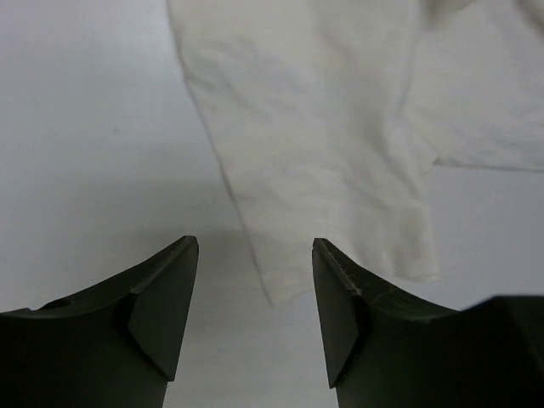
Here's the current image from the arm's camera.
Which one is more in the foreground, the spot at <133, 137> or the spot at <363, 184>?
=> spot at <133, 137>
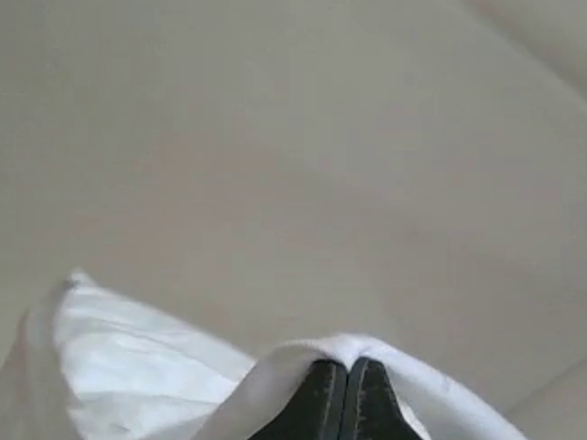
Which one is more in the foreground, the spot at <334, 149> or the spot at <24, 87>?
=> spot at <24, 87>
